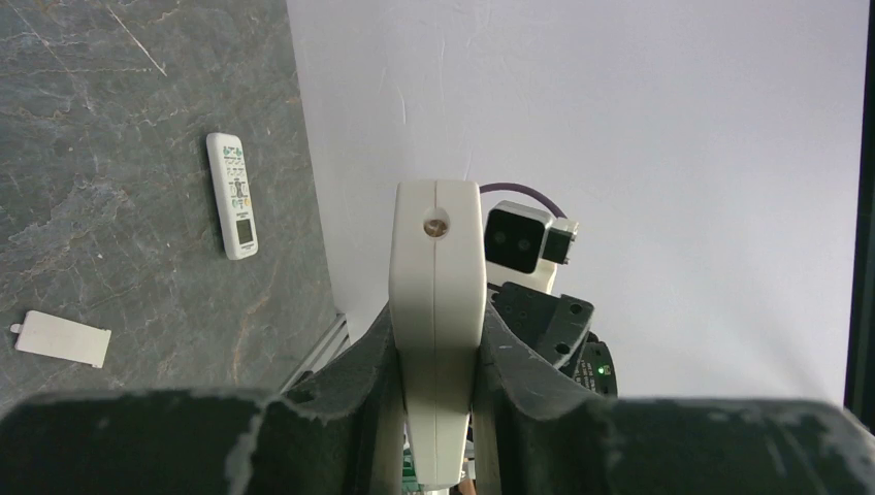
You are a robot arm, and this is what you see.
Is the breadth of the white remote control smaller than 70 millimetres? Answer: yep
What is the longest measurement of the white remote control? No need to be exact. Reply in plain English. Answer: I'd say 131 millimetres.
